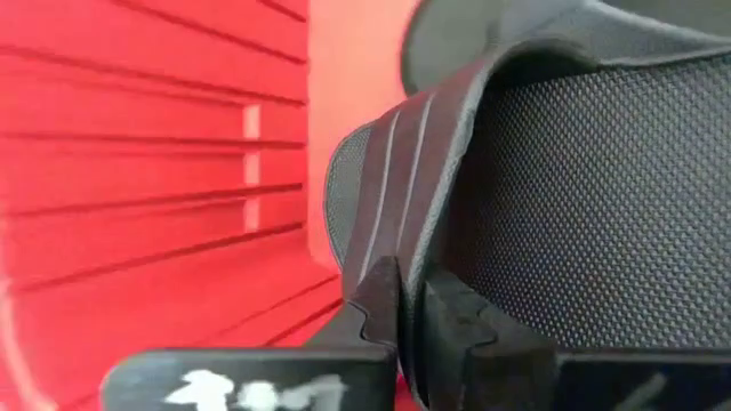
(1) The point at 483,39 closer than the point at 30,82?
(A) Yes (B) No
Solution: B
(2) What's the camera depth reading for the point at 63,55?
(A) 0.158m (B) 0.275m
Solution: A
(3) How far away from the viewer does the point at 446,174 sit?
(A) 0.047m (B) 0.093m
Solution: B
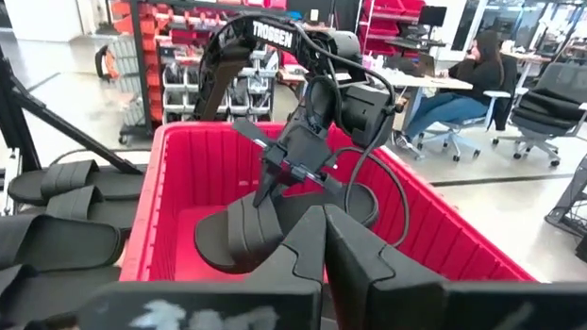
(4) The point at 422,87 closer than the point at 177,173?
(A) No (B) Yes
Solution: A
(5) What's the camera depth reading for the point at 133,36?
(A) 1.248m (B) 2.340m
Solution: B
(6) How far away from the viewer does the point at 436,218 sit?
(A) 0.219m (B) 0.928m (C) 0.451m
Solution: C
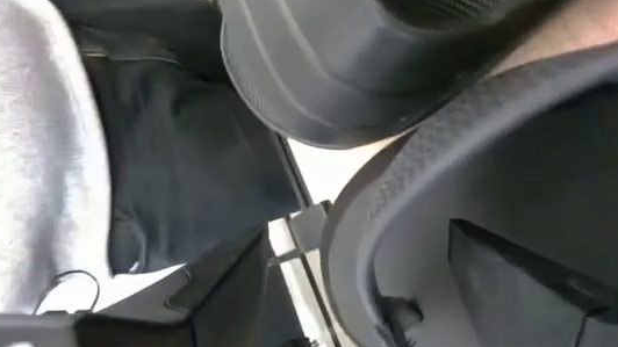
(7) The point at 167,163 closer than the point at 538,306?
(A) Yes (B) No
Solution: B
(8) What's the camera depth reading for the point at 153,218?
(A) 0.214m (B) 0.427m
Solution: B
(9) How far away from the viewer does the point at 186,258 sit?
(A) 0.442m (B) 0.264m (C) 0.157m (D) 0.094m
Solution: A
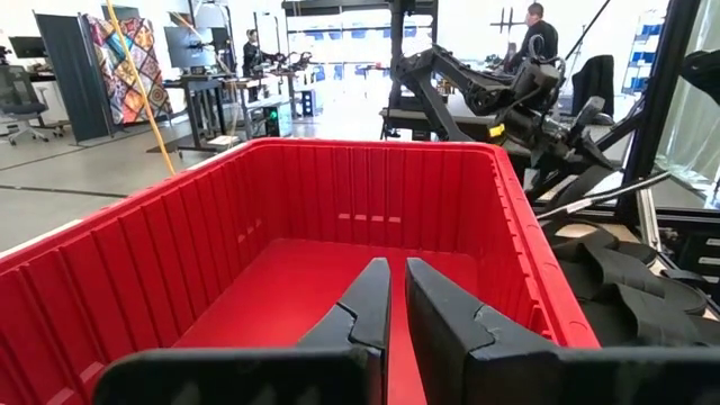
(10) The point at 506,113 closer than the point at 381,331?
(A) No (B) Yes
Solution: A
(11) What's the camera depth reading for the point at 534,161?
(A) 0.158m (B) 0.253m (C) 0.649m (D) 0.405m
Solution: C
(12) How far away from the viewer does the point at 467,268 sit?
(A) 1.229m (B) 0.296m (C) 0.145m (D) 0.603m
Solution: D
